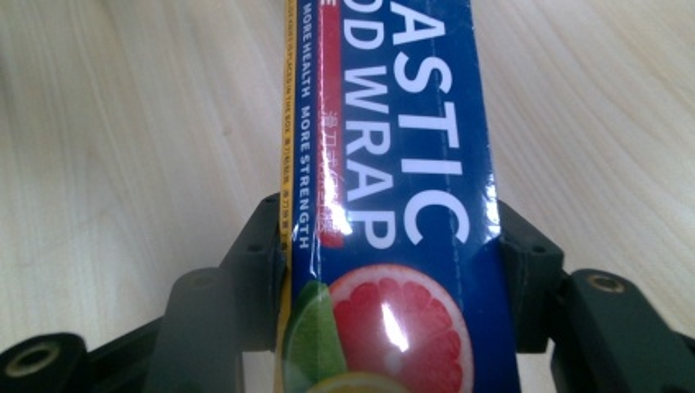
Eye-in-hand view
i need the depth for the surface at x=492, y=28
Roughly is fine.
23 cm

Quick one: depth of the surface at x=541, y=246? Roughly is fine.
7 cm

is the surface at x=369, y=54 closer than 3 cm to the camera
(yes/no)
no

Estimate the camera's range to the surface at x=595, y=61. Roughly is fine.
22 cm

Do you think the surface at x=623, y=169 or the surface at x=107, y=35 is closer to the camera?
the surface at x=623, y=169

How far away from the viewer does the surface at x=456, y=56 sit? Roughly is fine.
7 cm

